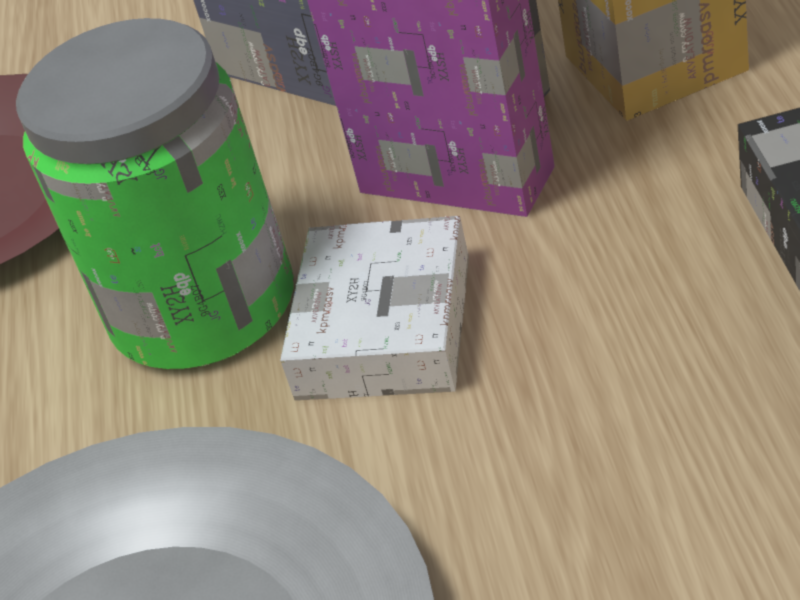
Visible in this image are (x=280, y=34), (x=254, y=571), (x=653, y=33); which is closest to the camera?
(x=254, y=571)

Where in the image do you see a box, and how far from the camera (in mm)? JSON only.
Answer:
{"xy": [377, 310], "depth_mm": 647}

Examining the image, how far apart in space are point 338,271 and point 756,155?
18.6 centimetres

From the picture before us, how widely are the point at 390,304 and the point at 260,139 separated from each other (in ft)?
0.60

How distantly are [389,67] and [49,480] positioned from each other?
230mm

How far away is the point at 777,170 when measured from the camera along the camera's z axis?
64.5 centimetres

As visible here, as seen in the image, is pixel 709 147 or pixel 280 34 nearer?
pixel 709 147

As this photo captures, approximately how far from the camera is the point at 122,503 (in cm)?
61.6

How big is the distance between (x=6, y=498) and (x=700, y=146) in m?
0.35

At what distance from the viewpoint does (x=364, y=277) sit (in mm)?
663

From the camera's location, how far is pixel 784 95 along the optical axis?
74.0cm

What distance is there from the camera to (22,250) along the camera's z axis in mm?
738

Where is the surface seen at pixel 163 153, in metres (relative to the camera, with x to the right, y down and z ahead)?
(-0.093, -0.057, 0.603)

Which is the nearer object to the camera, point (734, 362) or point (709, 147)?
point (734, 362)

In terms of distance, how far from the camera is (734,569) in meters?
0.55

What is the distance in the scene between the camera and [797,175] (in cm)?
64.0

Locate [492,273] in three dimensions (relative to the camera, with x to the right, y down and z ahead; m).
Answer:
(0.041, -0.012, 0.689)

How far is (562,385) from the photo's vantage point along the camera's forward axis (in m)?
0.63
